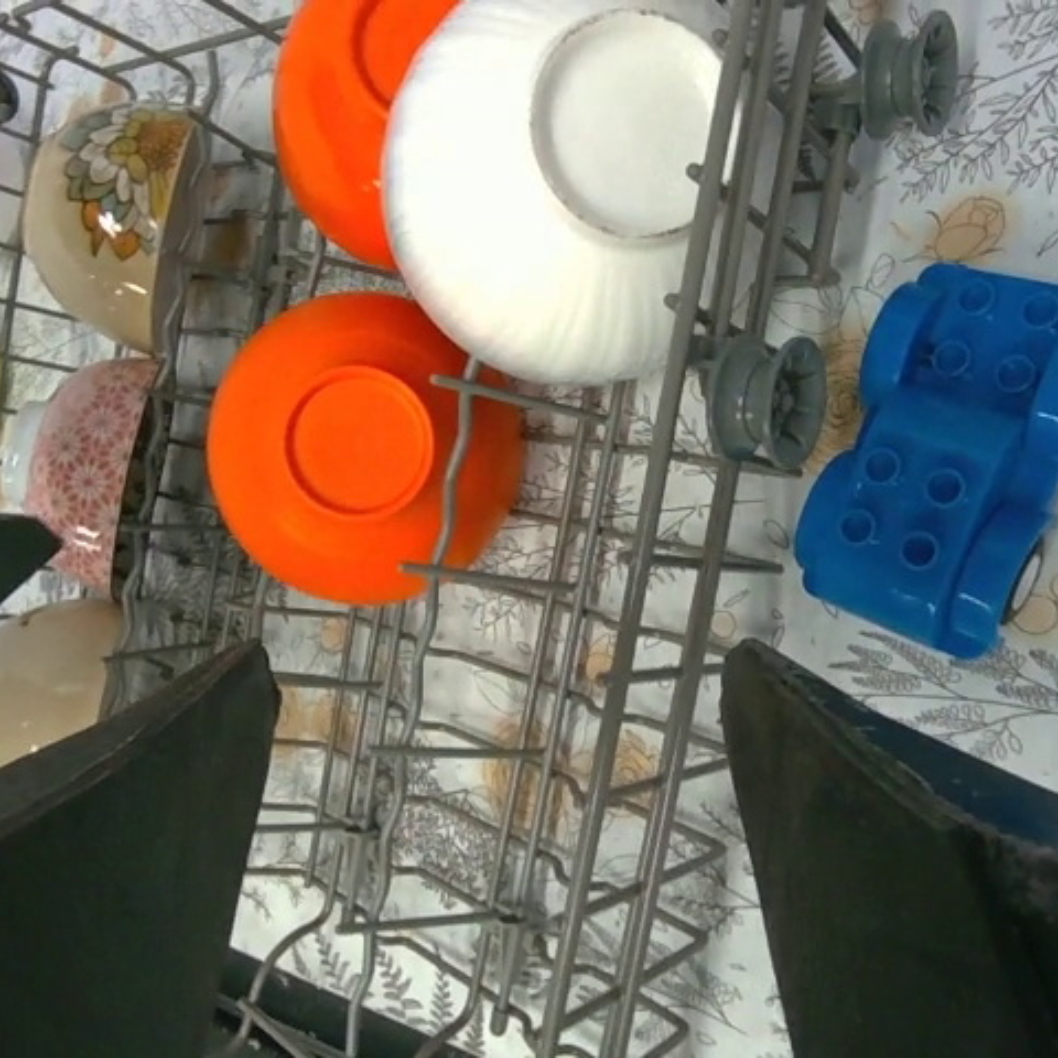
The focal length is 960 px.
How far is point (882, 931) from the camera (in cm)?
8.6
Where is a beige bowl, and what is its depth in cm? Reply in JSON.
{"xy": [34, 682], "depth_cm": 41.0}
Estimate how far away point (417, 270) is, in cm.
26.3
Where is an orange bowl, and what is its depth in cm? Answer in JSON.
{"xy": [331, 430], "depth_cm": 29.2}
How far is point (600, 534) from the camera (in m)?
0.329
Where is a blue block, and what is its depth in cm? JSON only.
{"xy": [995, 347], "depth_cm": 23.8}
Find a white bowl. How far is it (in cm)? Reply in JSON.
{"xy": [552, 104], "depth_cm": 22.6}
